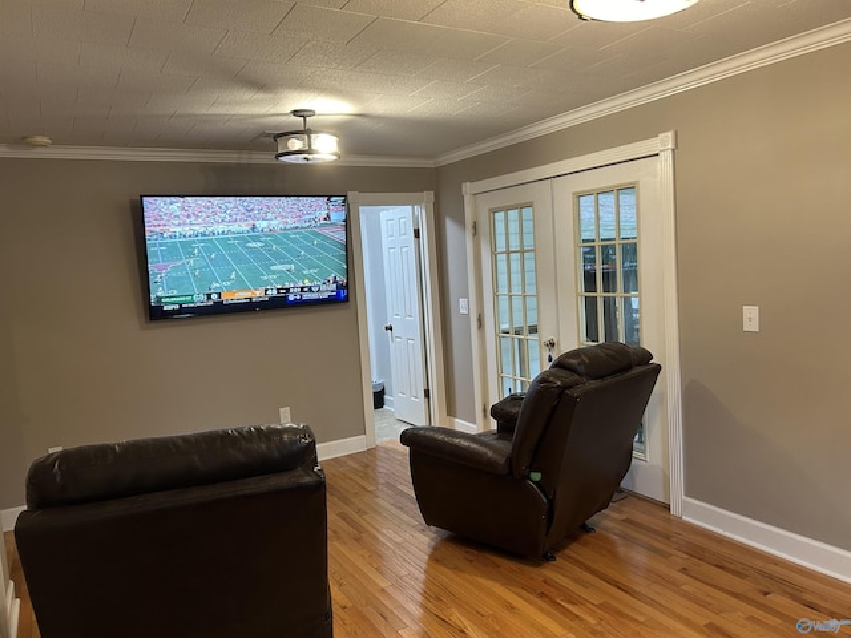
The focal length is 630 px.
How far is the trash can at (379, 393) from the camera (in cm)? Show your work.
Endpoints: (378, 380), (380, 409)
Physical size ≈ 29.7 cm
Size in the image = √((380 − 378)² + (409 − 380)²) = 29 px
Distance = focal length × physical size ÷ size in the image = 630 × 29.7 ÷ 29 = 645.2 cm
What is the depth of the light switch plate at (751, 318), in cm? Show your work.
Endpoints: (750, 305), (750, 332)
Physical size ≈ 13.1 cm
Size in the image = 332 − 305 = 27 px
Distance = focal length × physical size ÷ size in the image = 630 × 13.1 ÷ 27 = 305.7 cm
